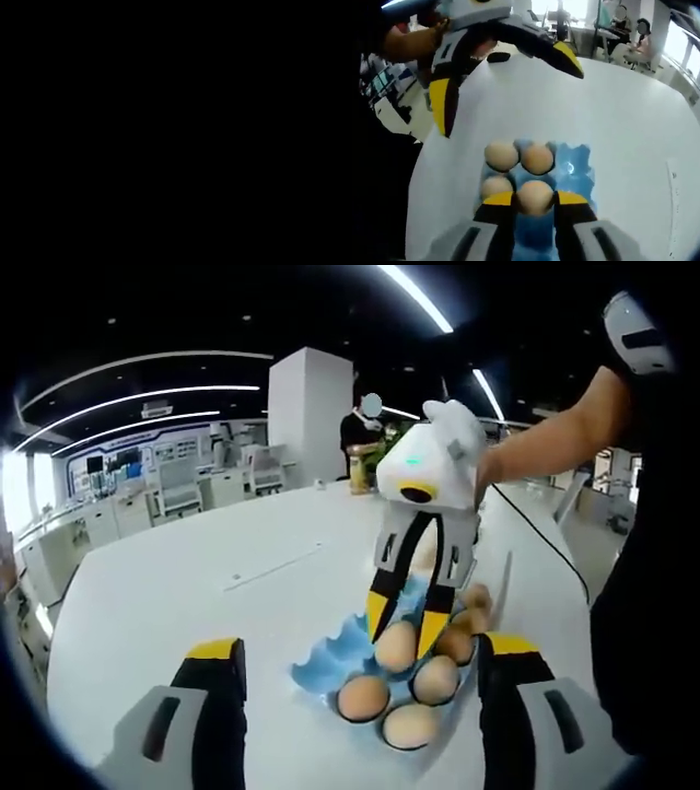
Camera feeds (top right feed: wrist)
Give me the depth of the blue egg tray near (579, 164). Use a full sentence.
The blue egg tray near (579, 164) appears at a camera distance of 15.9 cm.

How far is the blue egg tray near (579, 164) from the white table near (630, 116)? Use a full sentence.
The direct distance between the blue egg tray near (579, 164) and the white table near (630, 116) works out to 20.7 cm.

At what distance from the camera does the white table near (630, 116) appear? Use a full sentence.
The camera's distance to the white table near (630, 116) comes out to 22.7 cm.

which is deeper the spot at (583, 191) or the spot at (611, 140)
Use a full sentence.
Measured from the camera, the farther of the spot at (583, 191) and the spot at (611, 140) is the spot at (611, 140).

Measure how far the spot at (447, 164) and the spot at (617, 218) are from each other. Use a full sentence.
The straight-line distance between the spot at (447, 164) and the spot at (617, 218) is 29.7 cm.

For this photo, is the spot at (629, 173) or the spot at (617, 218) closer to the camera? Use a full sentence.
Of the two, the spot at (629, 173) and the spot at (617, 218), the one nearest the camera is the spot at (617, 218).

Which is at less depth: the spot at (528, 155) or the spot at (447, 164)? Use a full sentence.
Of the spot at (447, 164) and the spot at (528, 155), the one nearer the lens is the spot at (528, 155).

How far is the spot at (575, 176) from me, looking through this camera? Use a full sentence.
Relative to the camera, the spot at (575, 176) sits at a depth of 14.9 cm.

